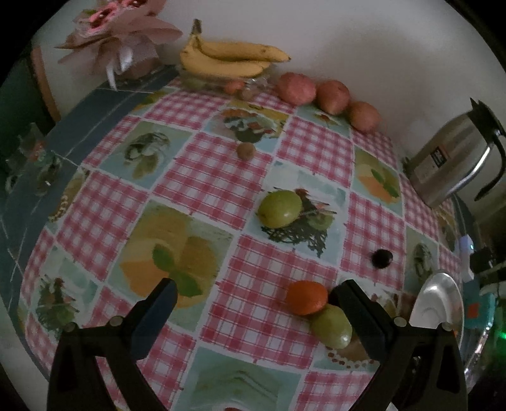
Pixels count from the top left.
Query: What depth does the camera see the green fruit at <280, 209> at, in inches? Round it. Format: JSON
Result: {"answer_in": 8}
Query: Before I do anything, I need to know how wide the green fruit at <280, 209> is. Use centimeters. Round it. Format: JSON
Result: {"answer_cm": 5}
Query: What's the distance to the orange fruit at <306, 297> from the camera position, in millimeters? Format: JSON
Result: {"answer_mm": 163}
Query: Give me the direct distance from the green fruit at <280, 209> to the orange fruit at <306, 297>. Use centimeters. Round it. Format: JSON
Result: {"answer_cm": 9}
